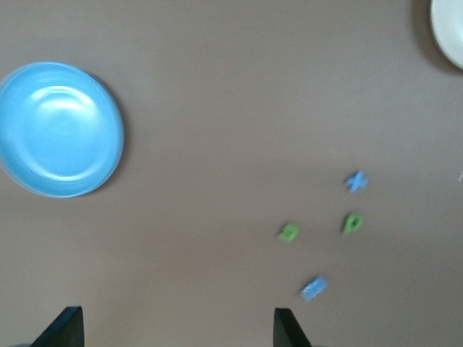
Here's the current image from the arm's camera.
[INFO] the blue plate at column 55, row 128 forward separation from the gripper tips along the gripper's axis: 35.0 cm
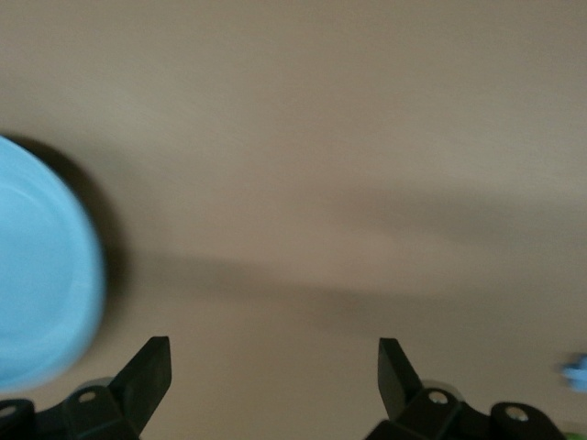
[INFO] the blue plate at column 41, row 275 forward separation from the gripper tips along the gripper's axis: 11.2 cm
